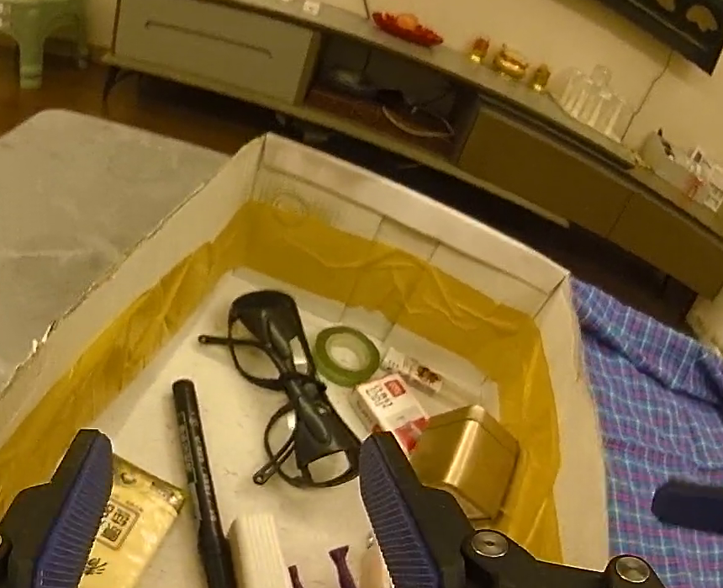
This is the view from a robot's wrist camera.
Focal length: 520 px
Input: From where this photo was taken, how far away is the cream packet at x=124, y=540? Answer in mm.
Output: I'd estimate 195 millimeters.
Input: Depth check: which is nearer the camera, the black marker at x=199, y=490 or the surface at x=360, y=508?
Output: That would be the black marker at x=199, y=490.
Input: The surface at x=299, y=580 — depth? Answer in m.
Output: Depth: 0.224 meters.
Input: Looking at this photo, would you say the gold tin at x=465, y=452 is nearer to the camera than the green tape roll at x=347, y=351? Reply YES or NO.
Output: YES
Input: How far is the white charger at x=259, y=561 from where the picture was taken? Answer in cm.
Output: Estimated at 21.2 centimeters.
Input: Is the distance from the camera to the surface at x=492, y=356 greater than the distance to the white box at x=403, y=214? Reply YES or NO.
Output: YES
